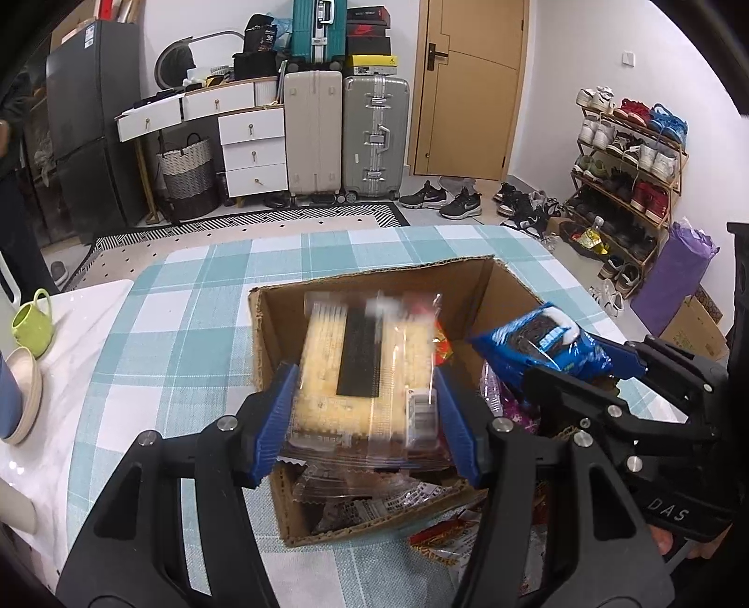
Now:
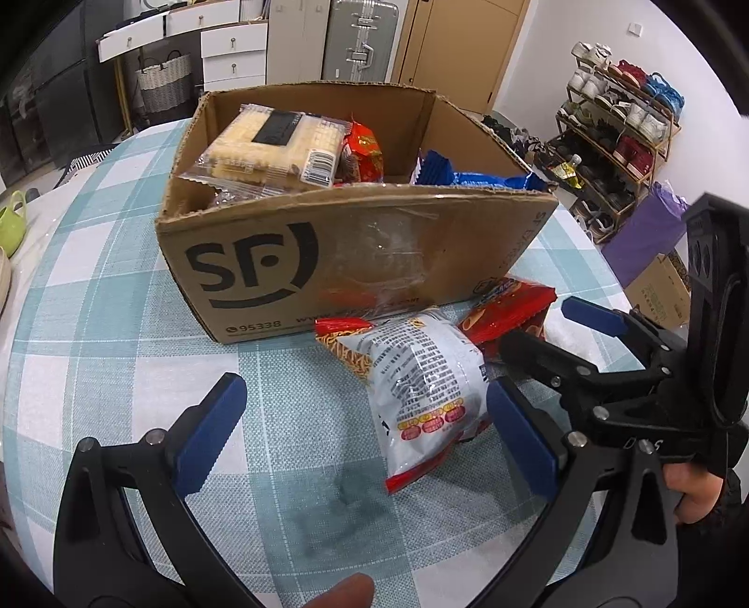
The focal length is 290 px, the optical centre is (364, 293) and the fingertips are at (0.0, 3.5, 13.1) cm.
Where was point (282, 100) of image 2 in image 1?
[349, 283]
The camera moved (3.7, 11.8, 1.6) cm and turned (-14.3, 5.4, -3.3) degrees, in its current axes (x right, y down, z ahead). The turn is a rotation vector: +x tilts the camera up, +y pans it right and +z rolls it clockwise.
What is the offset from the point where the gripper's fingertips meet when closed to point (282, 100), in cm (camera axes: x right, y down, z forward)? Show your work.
In image 1: (349, 283)
Lens distortion: too large to triangulate
Depth by eye ~ 20.8 cm
Right of the camera ~ -7.4 cm
Down from the camera ~ -17.2 cm
Offset = (right, down, depth) - fingertips = (-7.4, -17.2, 20.8) - (0.0, 3.5, 13.1) = (-7.4, -20.7, 7.7) cm
Between the fingers? no
